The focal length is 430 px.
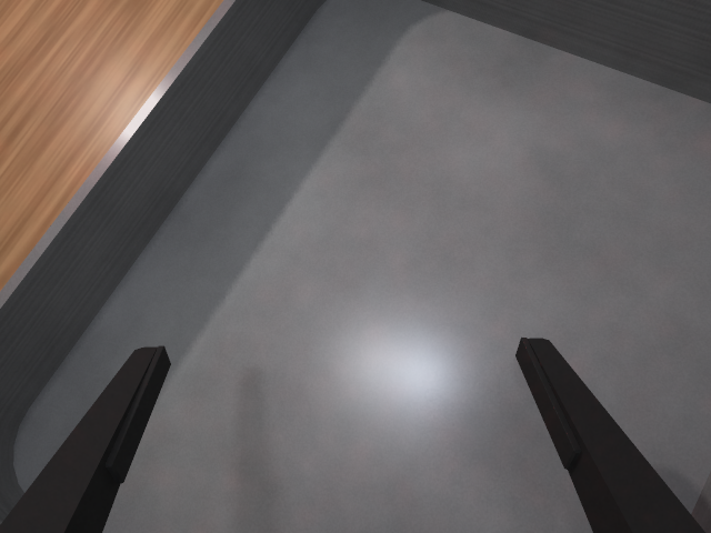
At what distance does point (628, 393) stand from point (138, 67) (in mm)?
295

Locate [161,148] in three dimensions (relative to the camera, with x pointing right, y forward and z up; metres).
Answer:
(-0.086, 0.193, 0.053)

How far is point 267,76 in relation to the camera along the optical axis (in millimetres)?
230

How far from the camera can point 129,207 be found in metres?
0.194

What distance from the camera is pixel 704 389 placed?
160mm

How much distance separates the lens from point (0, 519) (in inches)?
6.80

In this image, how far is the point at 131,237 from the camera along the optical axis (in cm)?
20.4

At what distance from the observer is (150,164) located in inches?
7.59

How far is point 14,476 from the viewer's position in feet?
0.635

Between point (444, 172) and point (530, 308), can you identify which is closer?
point (530, 308)

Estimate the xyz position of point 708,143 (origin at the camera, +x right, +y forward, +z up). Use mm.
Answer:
(150, 184, 52)

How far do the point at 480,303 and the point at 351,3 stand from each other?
6.89 inches

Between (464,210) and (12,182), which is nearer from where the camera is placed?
(464,210)

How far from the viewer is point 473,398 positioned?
0.172 metres

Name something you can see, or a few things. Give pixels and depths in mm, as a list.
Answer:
- tray [384, 267]: 193 mm

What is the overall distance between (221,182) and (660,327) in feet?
0.665

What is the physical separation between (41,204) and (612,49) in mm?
295
